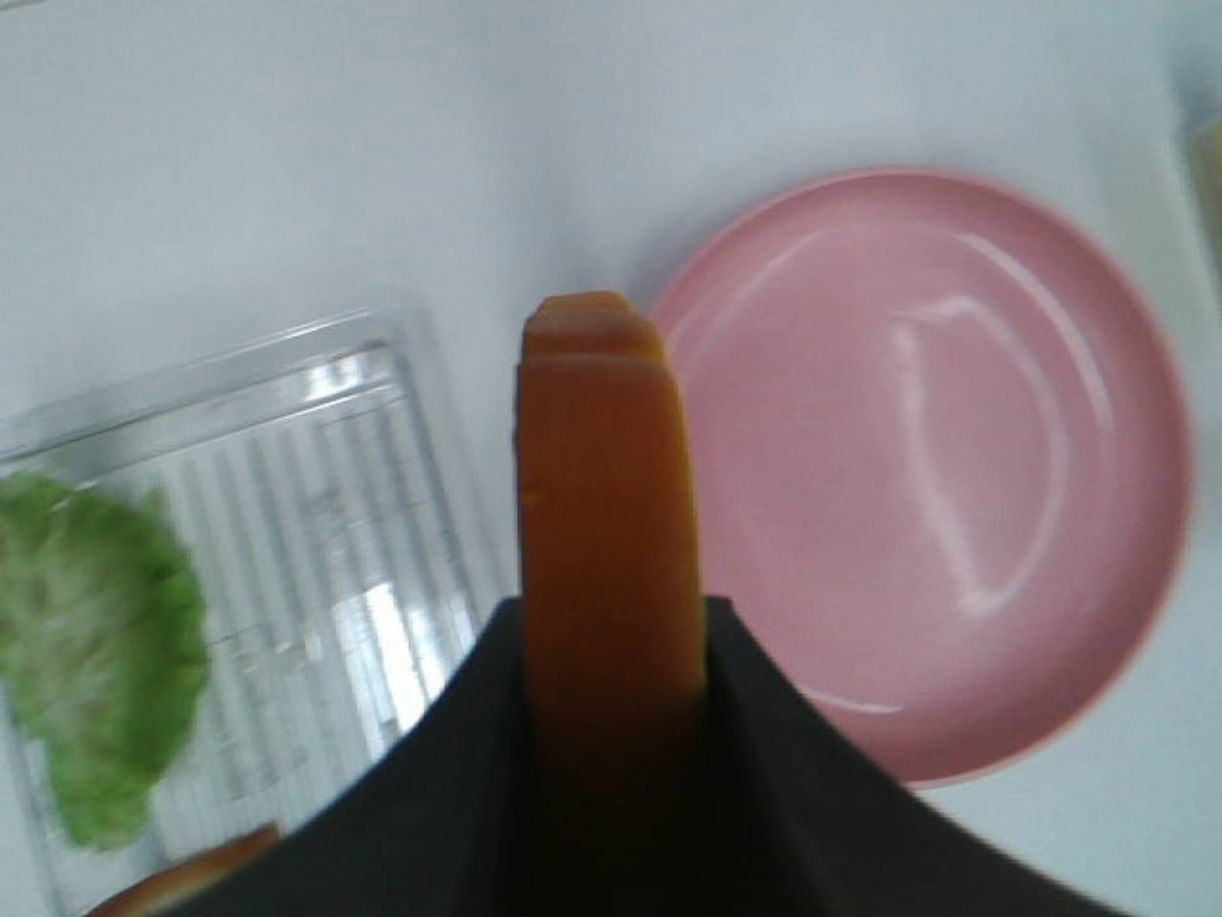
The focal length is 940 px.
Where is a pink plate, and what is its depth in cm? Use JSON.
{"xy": [940, 428], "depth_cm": 35.1}
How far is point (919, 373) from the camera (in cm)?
35.1
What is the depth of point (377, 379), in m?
0.336
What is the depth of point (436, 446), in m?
0.336
